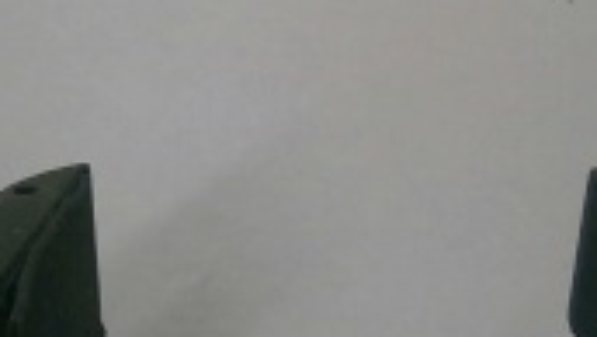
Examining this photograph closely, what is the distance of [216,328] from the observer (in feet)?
0.497

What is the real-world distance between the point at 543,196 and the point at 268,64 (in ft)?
0.262

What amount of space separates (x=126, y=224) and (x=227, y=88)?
4.5 centimetres

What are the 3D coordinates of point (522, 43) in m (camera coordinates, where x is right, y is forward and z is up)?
(0.066, 0.230, 0.037)

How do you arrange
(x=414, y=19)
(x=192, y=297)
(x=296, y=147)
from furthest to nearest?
1. (x=414, y=19)
2. (x=296, y=147)
3. (x=192, y=297)

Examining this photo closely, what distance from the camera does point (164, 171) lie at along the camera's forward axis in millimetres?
165

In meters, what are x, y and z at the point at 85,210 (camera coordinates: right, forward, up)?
(-0.027, 0.095, -0.005)

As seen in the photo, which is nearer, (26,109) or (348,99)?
(26,109)

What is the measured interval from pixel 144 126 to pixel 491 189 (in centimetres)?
9.0

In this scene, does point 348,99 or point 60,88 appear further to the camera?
point 348,99

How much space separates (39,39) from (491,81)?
12.2cm

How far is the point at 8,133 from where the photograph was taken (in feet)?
0.513

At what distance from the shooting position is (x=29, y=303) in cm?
7.4

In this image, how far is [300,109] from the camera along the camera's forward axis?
0.187 metres

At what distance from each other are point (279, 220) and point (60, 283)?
87 millimetres

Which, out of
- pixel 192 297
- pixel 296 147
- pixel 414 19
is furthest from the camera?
pixel 414 19

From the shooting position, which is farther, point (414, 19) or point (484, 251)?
point (414, 19)

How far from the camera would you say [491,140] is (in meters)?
0.205

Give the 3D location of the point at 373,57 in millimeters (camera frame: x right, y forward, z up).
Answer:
(20, 205, 29)

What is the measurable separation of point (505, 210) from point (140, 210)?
9.3 cm

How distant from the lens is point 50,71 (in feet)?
0.551

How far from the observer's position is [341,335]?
0.160 m

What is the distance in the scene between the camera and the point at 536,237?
19.4 centimetres
